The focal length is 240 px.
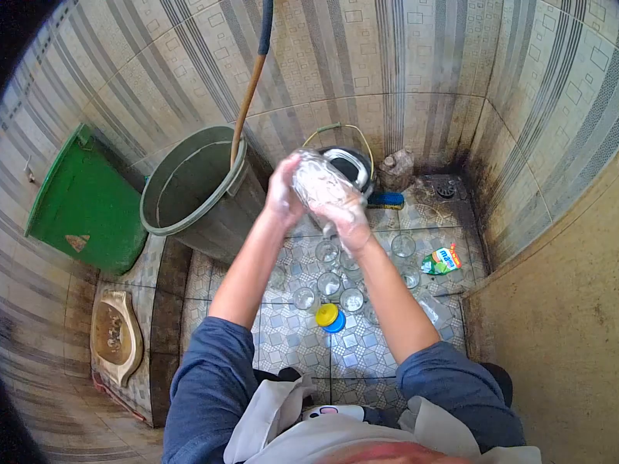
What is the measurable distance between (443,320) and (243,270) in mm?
622

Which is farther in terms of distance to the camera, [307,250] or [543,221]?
[307,250]

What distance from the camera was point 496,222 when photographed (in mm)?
577

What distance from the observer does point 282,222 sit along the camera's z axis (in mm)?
363

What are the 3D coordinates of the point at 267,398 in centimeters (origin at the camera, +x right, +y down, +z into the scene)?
(-5.1, 17.8, 21.0)

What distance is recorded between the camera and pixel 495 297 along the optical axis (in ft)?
1.272

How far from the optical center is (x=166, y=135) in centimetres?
74.8

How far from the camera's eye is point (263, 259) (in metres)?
0.362

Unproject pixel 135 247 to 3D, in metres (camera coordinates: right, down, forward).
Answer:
(-0.736, 0.055, 0.799)

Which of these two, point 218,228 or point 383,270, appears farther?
point 218,228

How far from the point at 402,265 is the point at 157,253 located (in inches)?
36.68

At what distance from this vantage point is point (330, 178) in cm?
32.1

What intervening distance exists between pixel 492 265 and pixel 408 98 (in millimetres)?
606

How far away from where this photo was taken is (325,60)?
51.1cm

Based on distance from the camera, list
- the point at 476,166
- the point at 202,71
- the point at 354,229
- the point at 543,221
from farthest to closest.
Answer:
1. the point at 476,166
2. the point at 202,71
3. the point at 543,221
4. the point at 354,229

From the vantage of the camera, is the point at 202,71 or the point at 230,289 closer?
the point at 230,289

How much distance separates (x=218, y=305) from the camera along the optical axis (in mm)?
349

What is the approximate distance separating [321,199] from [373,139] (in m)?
0.559

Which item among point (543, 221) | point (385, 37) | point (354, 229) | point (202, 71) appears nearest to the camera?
point (354, 229)

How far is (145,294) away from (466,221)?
1.290 metres

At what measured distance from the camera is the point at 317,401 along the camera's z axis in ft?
2.002

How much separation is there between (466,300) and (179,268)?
1102 mm

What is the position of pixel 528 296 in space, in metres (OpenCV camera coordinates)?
(0.372, 0.110, 0.266)
